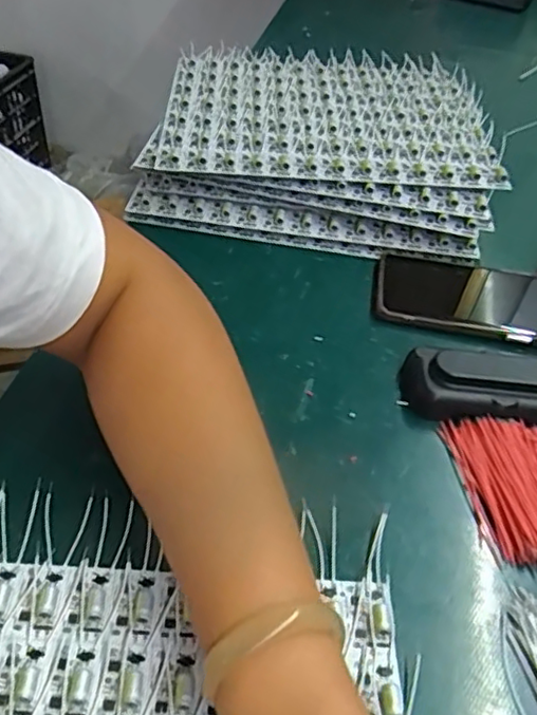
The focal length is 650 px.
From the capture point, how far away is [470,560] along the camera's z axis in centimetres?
35.2

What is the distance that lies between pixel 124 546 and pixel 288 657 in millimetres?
120

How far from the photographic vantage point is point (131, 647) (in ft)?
1.00

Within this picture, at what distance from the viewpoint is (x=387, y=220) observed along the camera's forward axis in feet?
1.72

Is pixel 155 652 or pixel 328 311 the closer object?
pixel 155 652

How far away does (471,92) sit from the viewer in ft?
2.13

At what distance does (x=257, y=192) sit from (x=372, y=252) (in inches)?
4.24

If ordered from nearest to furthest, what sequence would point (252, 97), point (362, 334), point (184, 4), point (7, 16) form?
point (362, 334), point (252, 97), point (184, 4), point (7, 16)

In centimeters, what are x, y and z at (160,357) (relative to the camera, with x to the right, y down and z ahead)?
(-5.1, 0.0, 30.0)

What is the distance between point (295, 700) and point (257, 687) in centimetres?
1.4

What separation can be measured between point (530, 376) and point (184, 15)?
1207 millimetres

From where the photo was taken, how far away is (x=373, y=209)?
20.60 inches

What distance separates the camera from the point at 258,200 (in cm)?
53.4

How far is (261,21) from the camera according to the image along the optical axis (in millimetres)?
1184

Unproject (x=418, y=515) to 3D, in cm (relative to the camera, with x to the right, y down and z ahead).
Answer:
(8.3, 8.7, 36.9)

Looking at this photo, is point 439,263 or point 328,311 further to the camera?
point 439,263

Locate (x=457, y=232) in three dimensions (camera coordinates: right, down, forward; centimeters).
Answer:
(15.1, -10.0, 51.7)

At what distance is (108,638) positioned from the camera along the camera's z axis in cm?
30.5

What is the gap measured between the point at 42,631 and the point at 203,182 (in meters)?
0.36

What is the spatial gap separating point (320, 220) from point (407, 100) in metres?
0.20

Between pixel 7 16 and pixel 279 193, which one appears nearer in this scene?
pixel 279 193

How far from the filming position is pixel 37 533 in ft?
1.09

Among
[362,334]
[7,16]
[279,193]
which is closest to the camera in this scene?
[362,334]
